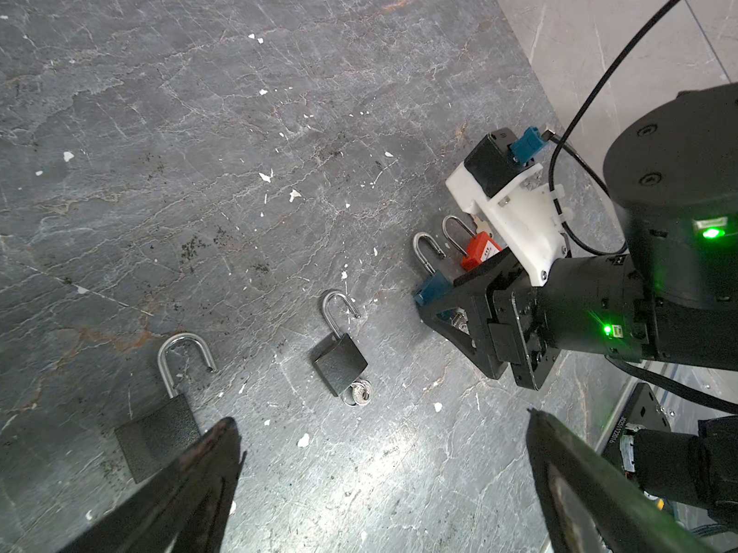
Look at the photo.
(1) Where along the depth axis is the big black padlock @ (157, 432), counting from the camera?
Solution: 6.9 inches
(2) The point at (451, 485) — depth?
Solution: 9.9 inches
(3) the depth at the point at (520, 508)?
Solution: 10.8 inches
